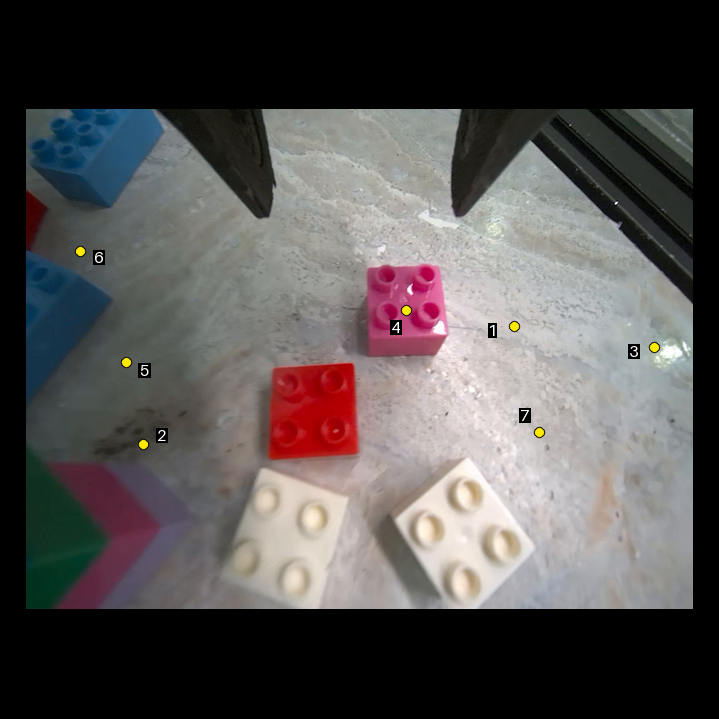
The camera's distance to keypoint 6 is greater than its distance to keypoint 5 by 2 cm.
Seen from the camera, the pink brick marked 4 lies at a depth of 11 cm.
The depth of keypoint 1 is 13 cm.
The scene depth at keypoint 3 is 12 cm.
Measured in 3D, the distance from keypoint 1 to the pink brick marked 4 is 6 cm.
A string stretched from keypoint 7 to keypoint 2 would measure 16 cm.
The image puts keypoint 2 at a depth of 12 cm.
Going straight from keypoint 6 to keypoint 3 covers 29 cm.
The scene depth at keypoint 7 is 11 cm.
